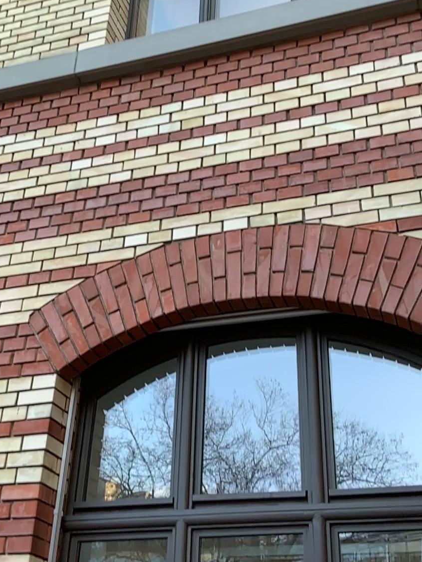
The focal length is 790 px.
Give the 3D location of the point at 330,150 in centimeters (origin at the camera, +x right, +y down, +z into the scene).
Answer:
(58, -63, 380)

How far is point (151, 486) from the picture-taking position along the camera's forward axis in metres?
4.18

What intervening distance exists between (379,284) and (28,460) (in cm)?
170

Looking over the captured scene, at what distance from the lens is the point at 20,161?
4.46 metres

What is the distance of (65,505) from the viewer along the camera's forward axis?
11.7 ft

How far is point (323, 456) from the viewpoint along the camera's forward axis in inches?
133

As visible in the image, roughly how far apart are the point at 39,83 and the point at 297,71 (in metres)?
1.59

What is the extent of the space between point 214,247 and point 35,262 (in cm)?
97

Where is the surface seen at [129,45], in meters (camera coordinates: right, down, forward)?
(-0.48, -1.37, 4.53)

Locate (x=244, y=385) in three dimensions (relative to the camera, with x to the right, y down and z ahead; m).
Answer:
(0.20, 0.61, 4.71)

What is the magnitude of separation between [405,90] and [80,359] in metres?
2.03

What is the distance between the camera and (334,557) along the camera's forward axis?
10.3 ft

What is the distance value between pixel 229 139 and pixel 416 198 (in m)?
1.04

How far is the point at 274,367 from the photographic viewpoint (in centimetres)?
471

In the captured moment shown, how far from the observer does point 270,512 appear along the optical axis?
10.9 ft

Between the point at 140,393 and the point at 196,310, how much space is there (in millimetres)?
780

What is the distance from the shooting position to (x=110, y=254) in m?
3.91

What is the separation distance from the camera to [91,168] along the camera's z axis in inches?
167
